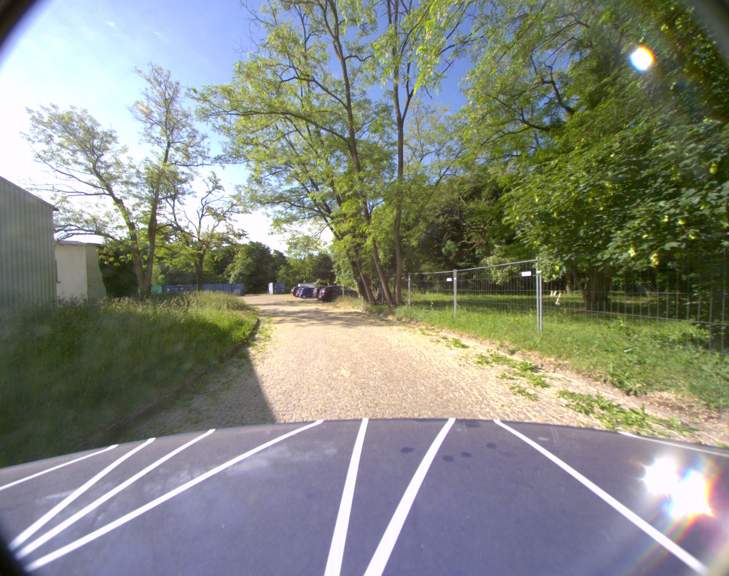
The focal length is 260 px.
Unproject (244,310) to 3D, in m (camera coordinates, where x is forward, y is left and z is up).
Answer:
(18.85, 8.93, -1.48)

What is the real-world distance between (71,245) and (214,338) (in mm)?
16872

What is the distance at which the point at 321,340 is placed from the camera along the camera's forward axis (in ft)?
26.2

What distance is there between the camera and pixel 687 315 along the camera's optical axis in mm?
4398

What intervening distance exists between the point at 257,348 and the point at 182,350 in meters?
2.37

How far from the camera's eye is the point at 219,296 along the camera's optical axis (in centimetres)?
2073

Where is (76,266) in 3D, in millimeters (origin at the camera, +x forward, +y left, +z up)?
(16094, 18168, 1510)

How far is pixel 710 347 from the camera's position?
416 cm

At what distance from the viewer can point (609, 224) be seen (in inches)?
143

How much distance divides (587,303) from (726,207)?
908cm

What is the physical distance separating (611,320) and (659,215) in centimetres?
795

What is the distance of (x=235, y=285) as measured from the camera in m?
50.8

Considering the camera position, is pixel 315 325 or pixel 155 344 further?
pixel 315 325

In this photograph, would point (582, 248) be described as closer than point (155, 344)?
Yes

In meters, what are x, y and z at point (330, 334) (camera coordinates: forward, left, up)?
(8.93, 1.24, -1.52)

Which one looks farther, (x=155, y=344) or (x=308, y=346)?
(x=308, y=346)

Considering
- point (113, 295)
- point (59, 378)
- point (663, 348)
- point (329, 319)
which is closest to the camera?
point (59, 378)

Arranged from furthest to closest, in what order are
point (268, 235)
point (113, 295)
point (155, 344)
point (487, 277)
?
point (487, 277)
point (113, 295)
point (268, 235)
point (155, 344)

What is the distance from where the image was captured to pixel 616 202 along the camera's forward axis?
376 cm

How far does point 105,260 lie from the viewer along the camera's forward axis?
18194 mm

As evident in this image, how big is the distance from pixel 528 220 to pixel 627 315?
347 inches

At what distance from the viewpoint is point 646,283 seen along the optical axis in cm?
1872

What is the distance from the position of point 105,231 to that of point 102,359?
16111mm
